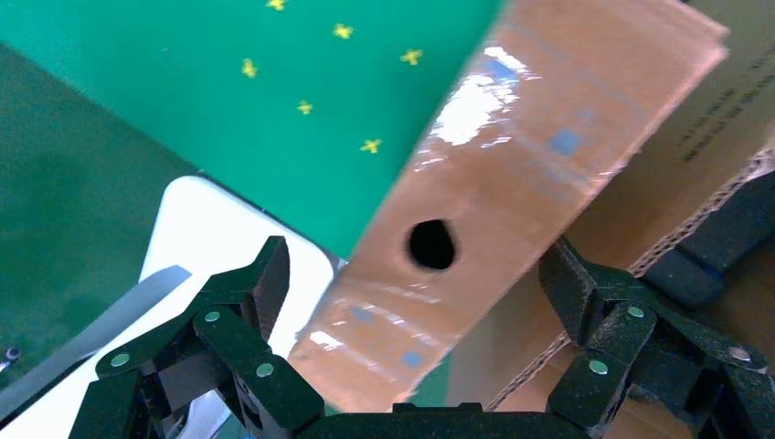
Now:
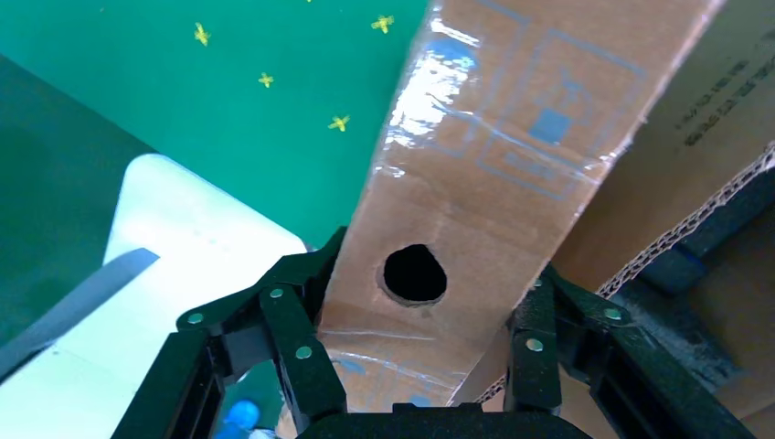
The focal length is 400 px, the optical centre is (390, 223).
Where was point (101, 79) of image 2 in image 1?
[158, 107]
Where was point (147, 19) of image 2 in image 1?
[202, 56]
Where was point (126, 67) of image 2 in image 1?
[180, 97]
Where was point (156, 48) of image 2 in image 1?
[208, 81]
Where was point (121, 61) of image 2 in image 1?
[176, 92]
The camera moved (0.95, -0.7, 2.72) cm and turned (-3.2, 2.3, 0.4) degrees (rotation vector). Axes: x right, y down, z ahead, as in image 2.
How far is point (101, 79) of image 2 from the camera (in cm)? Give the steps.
In image 1: (158, 107)
Lens distortion: small
Without the rotation = (158, 107) rotated by (3.2, -2.3, -0.4) degrees = (131, 81)
Parallax in x = 131 - 101 = 30 px
Pixels from centre = 131 - 390 = -259 px
Depth = (focal length * move right - pixels from centre * move ahead) / parallax = (400 * 0.95 - (-259) * 2.72) / 30 = (380 - (-704.48)) / 30 = 1084.48 / 30 = 36.1 cm
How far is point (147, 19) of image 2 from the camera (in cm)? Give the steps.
In image 1: (202, 56)
Lens distortion: small
Without the rotation = (202, 56) rotated by (3.2, -2.3, -0.4) degrees = (176, 27)
Parallax in x = 176 - 147 = 29 px
Pixels from centre = 176 - 390 = -214 px
Depth = (focal length * move right - pixels from centre * move ahead) / parallax = (400 * 0.95 - (-214) * 2.72) / 29 = (380 - (-582.08)) / 29 = 962.08 / 29 = 33.2 cm
